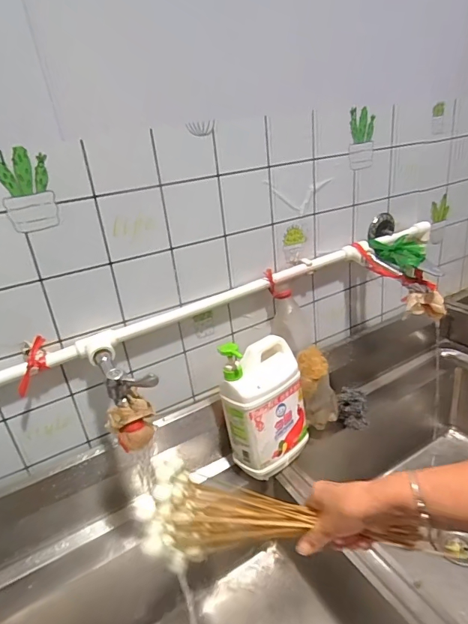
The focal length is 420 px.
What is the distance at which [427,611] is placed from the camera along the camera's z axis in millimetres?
543

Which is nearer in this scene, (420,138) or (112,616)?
(112,616)

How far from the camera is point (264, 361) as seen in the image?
74.4cm

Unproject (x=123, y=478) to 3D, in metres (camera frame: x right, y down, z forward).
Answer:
(-0.193, 0.292, 0.746)

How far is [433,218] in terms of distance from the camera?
99.9 cm

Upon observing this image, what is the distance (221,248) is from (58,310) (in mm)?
282

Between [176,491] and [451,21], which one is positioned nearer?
[176,491]

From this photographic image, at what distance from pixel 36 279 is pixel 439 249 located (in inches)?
36.04

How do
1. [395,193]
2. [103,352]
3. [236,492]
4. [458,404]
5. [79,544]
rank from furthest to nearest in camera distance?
[458,404], [395,193], [79,544], [103,352], [236,492]

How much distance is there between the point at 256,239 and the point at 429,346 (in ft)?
2.015

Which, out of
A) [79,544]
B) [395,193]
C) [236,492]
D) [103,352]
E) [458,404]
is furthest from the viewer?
[458,404]

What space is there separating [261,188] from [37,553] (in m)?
0.710

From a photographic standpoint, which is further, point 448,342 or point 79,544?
point 448,342

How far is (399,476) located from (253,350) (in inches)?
13.47

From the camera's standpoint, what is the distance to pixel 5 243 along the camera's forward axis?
0.576m

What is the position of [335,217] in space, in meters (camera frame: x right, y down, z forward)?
(0.206, -0.191, 0.850)

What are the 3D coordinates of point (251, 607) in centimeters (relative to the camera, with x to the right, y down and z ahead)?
(3.3, 54.2, 77.6)

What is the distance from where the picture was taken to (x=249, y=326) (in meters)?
0.833

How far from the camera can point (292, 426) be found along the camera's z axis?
770 millimetres

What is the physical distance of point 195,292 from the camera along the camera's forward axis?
74.0cm

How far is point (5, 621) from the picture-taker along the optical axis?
60.9 cm

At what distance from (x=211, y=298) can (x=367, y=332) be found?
17.34 inches

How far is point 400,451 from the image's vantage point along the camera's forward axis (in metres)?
1.158
